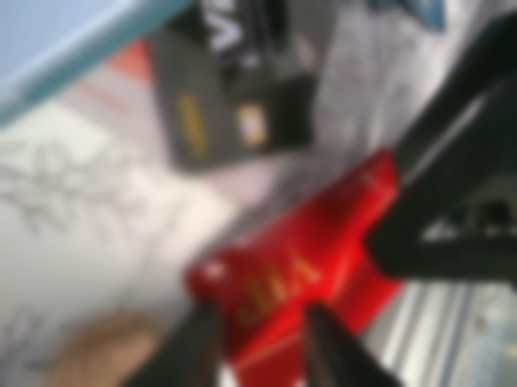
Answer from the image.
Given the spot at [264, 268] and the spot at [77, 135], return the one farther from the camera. The spot at [264, 268] is farther.
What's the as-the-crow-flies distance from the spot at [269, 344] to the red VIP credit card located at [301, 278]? approx 22 mm
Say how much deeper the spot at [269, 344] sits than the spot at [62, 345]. Roughly 31 mm farther from the camera.
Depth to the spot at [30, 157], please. The spot at [30, 157] sits about 72 mm away.
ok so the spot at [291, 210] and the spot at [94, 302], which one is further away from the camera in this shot I'd go with the spot at [291, 210].
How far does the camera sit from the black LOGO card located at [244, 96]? It's roughly 103 mm from the lens.
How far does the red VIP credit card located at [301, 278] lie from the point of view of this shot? About 109 mm.
